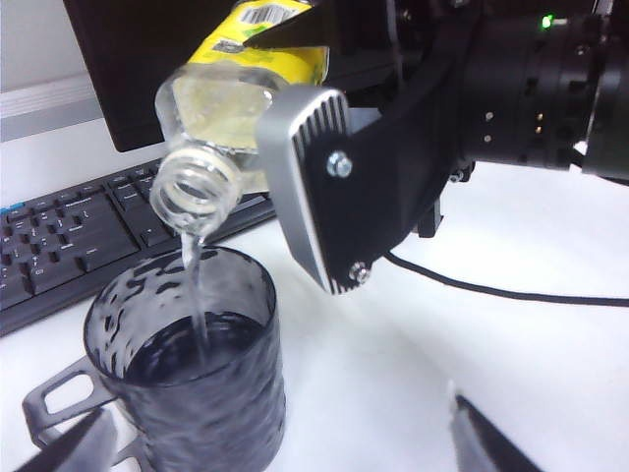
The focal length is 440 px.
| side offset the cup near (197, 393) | Left: 3.7 centimetres |
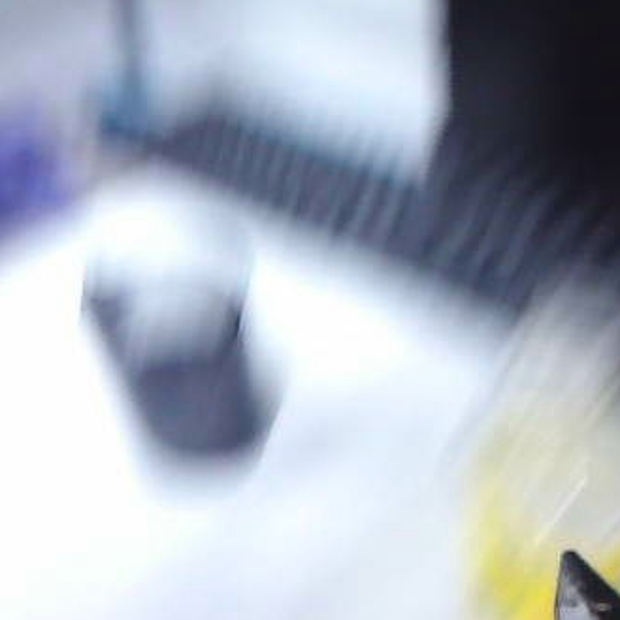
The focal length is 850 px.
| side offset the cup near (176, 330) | Left: 5.6 centimetres |
